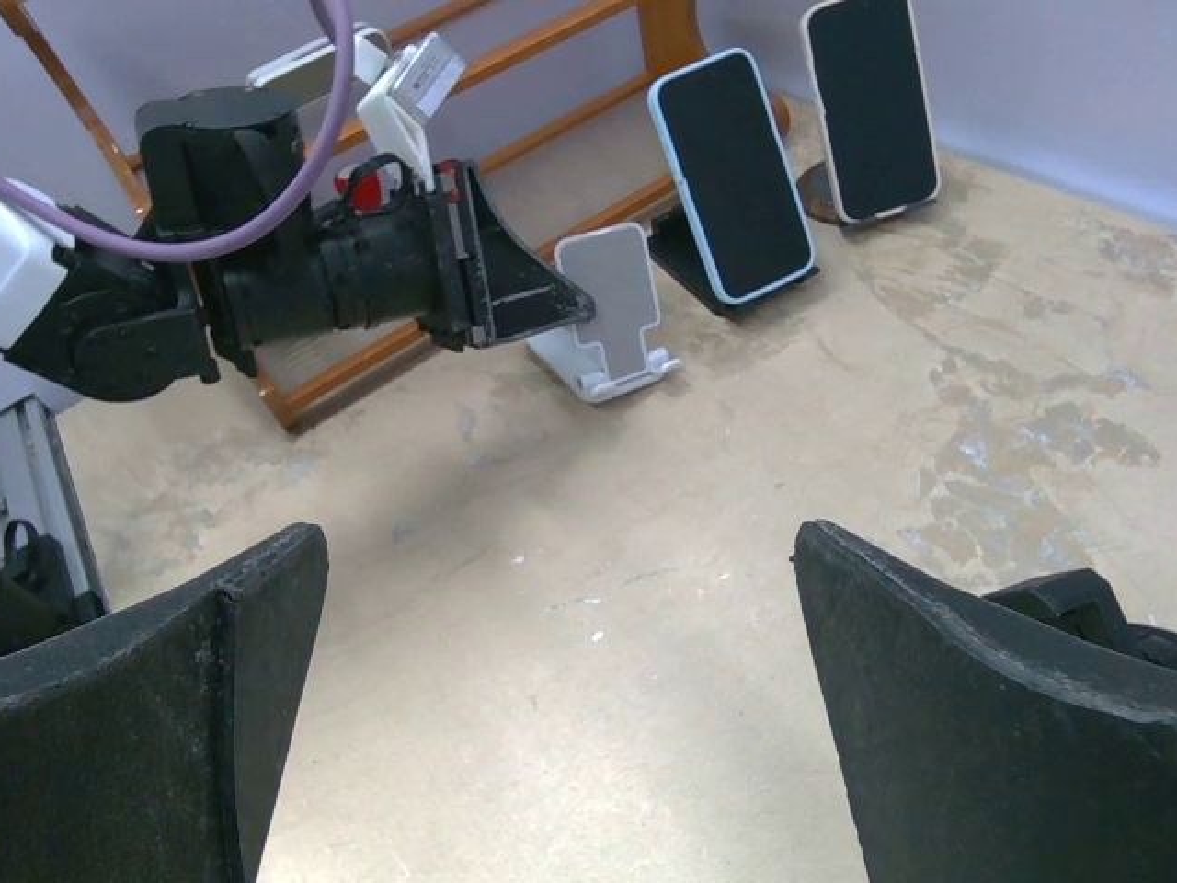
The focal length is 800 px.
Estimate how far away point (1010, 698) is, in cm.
7.8
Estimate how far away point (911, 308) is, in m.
0.53
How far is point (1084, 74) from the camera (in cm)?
54.6
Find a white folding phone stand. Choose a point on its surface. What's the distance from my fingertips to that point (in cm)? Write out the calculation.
Where the fingertips would meet: pixel (559, 536), depth ≈ 15.0 cm
White folding phone stand: pixel (600, 357), depth ≈ 52.2 cm
Ahead = object depth - fingertip depth = 52.2 - 15.0 = 37.2 cm
Right of the fingertips ≈ 2.2 cm
Down from the fingertips ≈ -7.8 cm
Total distance = √(ahead² + right² + down²) = √(37.2² + 2.2² + (-7.8)²) = 38.1 cm
